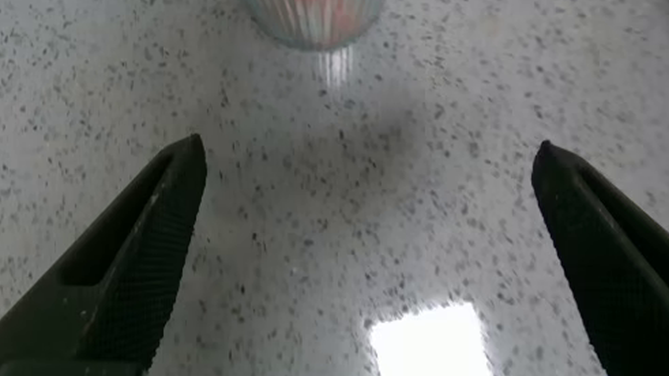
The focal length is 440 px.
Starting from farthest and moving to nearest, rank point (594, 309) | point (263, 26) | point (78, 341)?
1. point (263, 26)
2. point (594, 309)
3. point (78, 341)

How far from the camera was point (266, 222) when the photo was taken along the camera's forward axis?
0.695 ft

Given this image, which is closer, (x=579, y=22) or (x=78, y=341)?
(x=78, y=341)

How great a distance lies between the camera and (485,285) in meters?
0.213

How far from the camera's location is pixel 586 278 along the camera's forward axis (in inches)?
3.88

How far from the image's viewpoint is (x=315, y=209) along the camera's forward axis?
0.212m

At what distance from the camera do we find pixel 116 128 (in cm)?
21.2

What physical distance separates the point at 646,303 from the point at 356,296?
0.144 meters

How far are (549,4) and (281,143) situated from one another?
15.1cm

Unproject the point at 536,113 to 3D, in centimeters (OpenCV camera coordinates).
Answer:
(9.9, -3.7, 21.5)

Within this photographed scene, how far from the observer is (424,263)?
0.697ft

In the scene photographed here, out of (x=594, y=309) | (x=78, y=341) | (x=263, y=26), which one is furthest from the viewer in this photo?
(x=263, y=26)

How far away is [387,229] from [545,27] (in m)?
0.128

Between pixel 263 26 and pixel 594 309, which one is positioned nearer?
pixel 594 309

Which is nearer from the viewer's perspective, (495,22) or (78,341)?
(78,341)

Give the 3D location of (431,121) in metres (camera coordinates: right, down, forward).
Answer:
(0.047, -0.032, 0.214)

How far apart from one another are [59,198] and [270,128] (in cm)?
10.8

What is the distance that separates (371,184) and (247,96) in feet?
0.244

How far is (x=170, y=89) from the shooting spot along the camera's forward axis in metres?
0.213

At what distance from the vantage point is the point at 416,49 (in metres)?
0.215

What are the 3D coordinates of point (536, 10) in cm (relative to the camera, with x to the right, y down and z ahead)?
(10.1, -8.9, 21.6)

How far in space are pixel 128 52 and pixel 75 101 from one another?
3.5 centimetres

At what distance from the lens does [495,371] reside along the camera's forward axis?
211 mm
